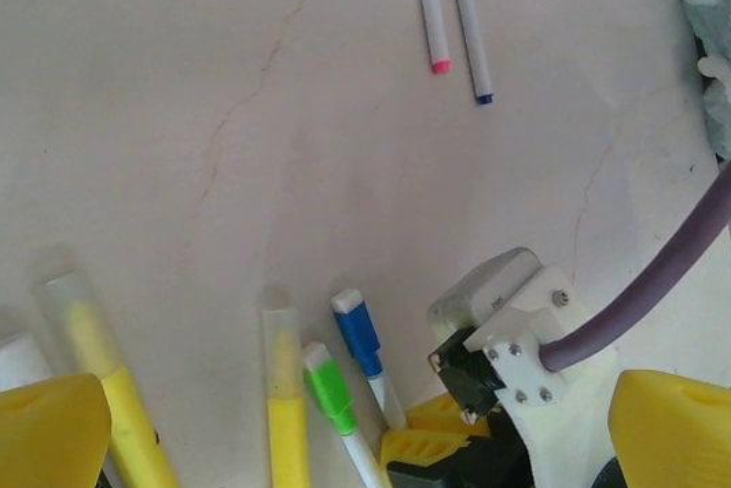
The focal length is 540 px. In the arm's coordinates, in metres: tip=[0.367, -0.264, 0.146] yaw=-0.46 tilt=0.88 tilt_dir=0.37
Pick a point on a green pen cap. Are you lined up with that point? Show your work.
Green pen cap: pixel (323, 377)
Spot straight below the gripper: (132, 343)
Error right in the image ≈ 0.076 m
Error up in the image ≈ -0.018 m
Image right, in the arm's axes = (cos(yaw), sin(yaw)) = (cos(-0.46), sin(-0.46)) = (0.896, -0.444)
Image up, in the arm's axes = (-sin(yaw), cos(yaw)) = (0.444, 0.896)
Move = error right × image right + error up × image up = 0.076 × (0.896, -0.444) + (-0.018) × (0.444, 0.896) = (0.060, -0.050) m
Target = tip + move = (0.367, -0.264) + (0.060, -0.050) = (0.427, -0.314) m
Distance to move = √(0.060² + (-0.050)²) = 0.078 m
Lined up (within 0.02 m)? 0.078 ≥ 0.02, so no
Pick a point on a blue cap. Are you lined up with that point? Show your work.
Blue cap: pixel (351, 309)
Spot straight below the gripper: (132, 343)
Error right in the image ≈ 0.090 m
Error up in the image ≈ 0.009 m
Image right, in the arm's axes = (cos(yaw), sin(yaw)) = (cos(-0.46), sin(-0.46)) = (0.896, -0.444)
Image up, in the arm's axes = (-sin(yaw), cos(yaw)) = (0.444, 0.896)
Move = error right × image right + error up × image up = 0.090 × (0.896, -0.444) + 0.009 × (0.444, 0.896) = (0.085, -0.032) m
Target = tip + move = (0.367, -0.264) + (0.085, -0.032) = (0.452, -0.296) m
Distance to move = √(0.085² + (-0.032)²) = 0.091 m
Lined up (within 0.02 m)? 0.091 ≥ 0.02, so no
